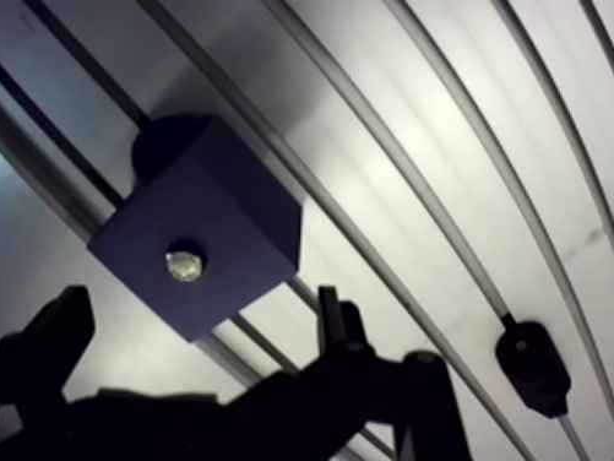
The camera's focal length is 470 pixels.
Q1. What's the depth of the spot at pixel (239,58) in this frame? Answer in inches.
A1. 9.3 inches

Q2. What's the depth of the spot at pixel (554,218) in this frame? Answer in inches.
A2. 10.9 inches

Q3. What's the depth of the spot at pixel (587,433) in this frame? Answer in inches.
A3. 15.0 inches

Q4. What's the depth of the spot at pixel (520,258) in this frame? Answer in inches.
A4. 11.4 inches

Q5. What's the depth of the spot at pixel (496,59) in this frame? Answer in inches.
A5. 9.1 inches

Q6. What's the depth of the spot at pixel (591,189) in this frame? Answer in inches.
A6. 10.7 inches

